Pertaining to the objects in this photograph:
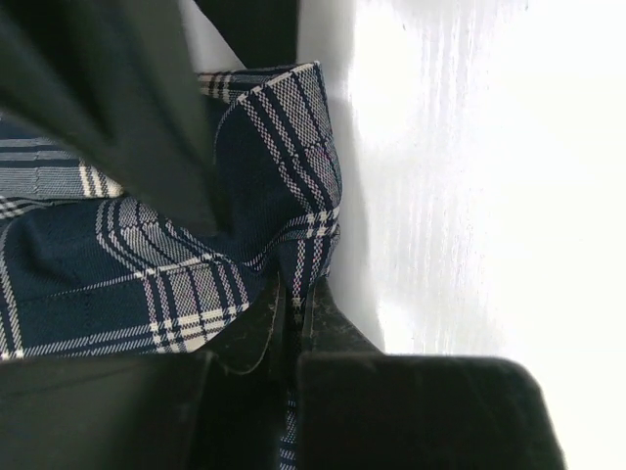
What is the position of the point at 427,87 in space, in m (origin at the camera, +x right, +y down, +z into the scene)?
(0.047, -0.065, 0.161)

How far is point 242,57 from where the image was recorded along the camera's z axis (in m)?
0.160

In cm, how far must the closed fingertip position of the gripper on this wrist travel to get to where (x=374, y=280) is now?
4.6

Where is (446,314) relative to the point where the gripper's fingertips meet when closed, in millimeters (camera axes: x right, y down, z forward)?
(66, 18, 27)

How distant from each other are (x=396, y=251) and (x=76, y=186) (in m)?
0.135

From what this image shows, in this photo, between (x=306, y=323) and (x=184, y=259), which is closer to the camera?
(x=306, y=323)

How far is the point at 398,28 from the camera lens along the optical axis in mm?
159

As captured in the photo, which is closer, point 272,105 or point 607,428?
point 272,105

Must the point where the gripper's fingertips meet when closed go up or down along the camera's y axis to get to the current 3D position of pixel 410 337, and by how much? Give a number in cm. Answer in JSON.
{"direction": "down", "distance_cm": 3.0}

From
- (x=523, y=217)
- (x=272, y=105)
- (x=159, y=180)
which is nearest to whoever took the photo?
(x=159, y=180)

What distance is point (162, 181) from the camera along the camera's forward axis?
0.090 metres

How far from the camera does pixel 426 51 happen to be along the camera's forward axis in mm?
159

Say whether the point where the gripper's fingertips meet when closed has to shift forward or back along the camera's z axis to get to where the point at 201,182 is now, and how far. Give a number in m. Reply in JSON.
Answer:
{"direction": "back", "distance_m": 0.059}

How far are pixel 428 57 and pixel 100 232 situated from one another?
148 millimetres

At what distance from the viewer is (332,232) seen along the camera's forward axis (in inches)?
5.19

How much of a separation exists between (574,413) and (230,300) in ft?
0.535

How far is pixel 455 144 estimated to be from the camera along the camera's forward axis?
16.3 centimetres

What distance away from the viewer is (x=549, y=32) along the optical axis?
0.148m

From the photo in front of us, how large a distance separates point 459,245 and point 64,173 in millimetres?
165

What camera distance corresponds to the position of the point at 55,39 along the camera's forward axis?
0.068m

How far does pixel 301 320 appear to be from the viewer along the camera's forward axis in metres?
0.121

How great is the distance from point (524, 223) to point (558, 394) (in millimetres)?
81

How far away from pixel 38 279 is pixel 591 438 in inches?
9.66

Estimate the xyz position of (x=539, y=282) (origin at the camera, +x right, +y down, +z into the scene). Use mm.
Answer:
(98, 18, 166)

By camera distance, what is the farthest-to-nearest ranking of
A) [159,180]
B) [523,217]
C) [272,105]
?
[523,217] → [272,105] → [159,180]

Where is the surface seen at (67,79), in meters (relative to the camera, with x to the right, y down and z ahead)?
(-0.048, -0.031, 0.073)

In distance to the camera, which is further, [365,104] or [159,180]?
[365,104]
